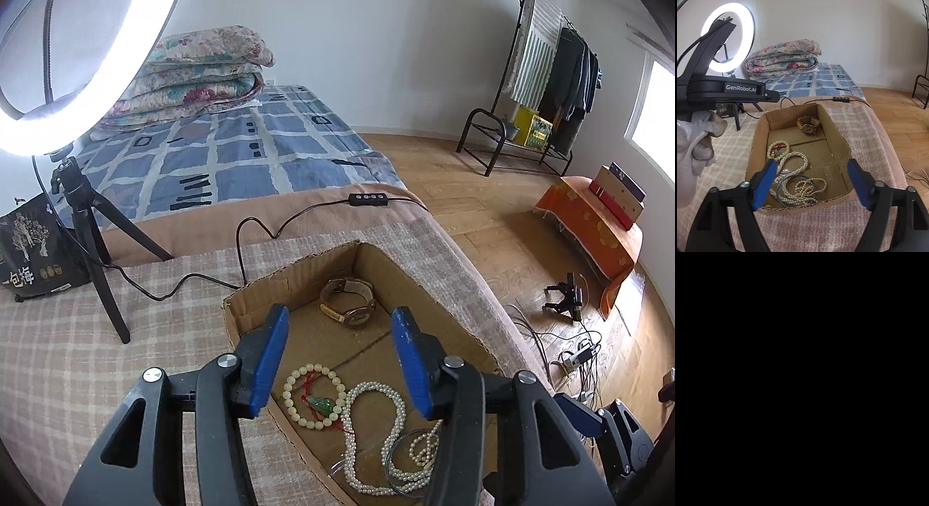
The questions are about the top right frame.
Question: depth from camera for the green charm located at x=778, y=154
In meters, please. Reply in plain English.
Answer: About 0.268 metres from the camera.

Question: Please tell me the depth of the open cardboard box located at x=834, y=127 as seen from the camera. In meters, please. Reply in plain English.
Answer: Approximately 0.240 metres.

Question: Going by depth from the camera, is point x=725, y=154 the nearer one relative to point x=825, y=47?
Answer: Yep.

Question: I'd like to know which is nearer the camera: point x=862, y=72 or point x=804, y=91. Reply in plain English.
Answer: Point x=804, y=91 is nearer the lens.

Question: What's the z-distance of point x=834, y=122 from the camera? In meters, please. Reply in plain English.
Answer: About 0.348 metres from the camera.

Question: How much is the distance from point x=804, y=91 to the green charm located at x=778, y=154? In meters, please. Reply in plain English.
Answer: roughly 0.433 metres

